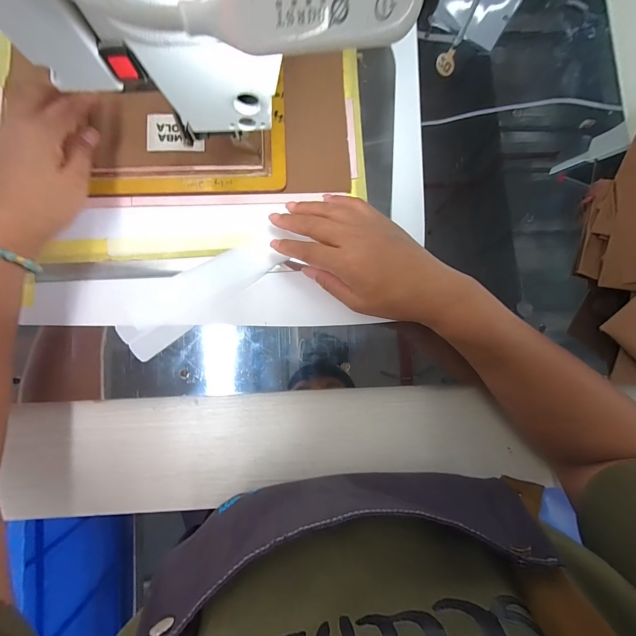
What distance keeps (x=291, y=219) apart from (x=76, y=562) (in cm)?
55.4

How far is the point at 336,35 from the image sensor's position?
0.145 meters

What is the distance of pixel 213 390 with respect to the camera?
31.3cm

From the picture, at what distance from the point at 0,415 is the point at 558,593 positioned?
1.278 ft

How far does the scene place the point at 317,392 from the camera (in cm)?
32.7

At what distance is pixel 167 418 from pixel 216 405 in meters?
0.049

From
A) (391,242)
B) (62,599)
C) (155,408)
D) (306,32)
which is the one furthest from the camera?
(62,599)

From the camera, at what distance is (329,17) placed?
5.45 inches

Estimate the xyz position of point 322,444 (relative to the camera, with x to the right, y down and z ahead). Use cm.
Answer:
(0.4, 13.0, 32.2)

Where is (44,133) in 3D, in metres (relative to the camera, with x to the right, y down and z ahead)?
(-0.223, -0.150, 0.256)

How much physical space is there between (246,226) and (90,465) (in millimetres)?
279

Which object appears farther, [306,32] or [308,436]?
[308,436]

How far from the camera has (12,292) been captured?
257mm

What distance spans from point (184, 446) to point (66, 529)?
0.292 meters

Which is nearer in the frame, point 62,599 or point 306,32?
point 306,32

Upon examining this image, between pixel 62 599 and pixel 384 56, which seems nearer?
pixel 384 56

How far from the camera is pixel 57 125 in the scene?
0.870 ft

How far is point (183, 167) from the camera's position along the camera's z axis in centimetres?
32.9

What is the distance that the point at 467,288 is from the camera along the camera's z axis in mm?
253

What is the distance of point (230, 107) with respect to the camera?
227mm

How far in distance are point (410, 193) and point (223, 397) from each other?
289mm

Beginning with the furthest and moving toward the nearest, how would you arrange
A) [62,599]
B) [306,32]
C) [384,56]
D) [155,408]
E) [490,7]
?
1. [490,7]
2. [62,599]
3. [384,56]
4. [155,408]
5. [306,32]

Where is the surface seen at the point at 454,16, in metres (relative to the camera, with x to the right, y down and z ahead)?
(0.383, -0.847, 0.881)
